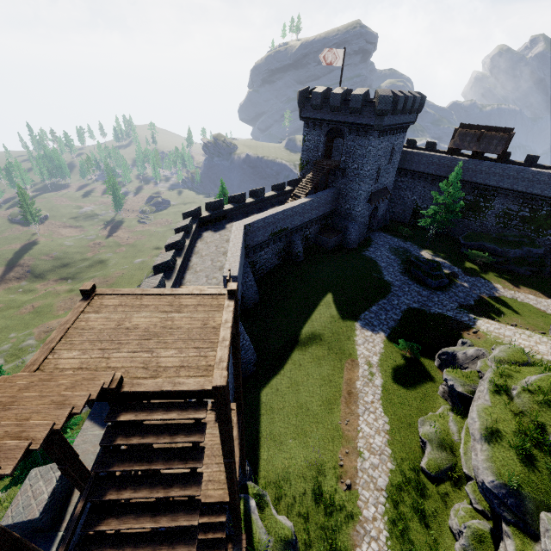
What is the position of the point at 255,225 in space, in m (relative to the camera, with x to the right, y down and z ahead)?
(-1.91, -4.68, 26.03)

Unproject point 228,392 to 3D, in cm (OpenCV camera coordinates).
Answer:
(-95, 235, 555)

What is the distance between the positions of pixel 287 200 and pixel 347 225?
8.63 meters

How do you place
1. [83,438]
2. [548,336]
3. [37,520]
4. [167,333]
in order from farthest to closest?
[548,336], [83,438], [37,520], [167,333]

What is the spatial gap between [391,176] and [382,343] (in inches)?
1023

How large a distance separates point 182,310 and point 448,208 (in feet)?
121

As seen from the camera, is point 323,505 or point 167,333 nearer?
point 167,333

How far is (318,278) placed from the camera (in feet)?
99.5

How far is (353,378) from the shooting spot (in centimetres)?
2011

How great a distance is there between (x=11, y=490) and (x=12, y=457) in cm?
2970

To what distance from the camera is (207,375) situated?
5.58 m

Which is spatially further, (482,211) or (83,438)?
(482,211)

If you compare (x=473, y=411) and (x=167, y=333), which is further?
(x=473, y=411)

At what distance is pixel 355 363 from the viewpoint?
21062 millimetres

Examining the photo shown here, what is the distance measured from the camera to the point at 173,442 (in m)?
4.86

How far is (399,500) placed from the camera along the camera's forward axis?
13797 mm

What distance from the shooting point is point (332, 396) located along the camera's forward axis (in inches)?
766

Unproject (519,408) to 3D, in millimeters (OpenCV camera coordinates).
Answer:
(11524, 6280, 13008)

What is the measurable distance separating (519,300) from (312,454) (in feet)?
88.0

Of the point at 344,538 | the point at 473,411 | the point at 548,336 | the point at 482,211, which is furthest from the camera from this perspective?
the point at 482,211

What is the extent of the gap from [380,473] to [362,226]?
29034 millimetres

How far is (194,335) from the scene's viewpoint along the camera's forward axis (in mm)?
6449

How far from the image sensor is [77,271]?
7012 centimetres
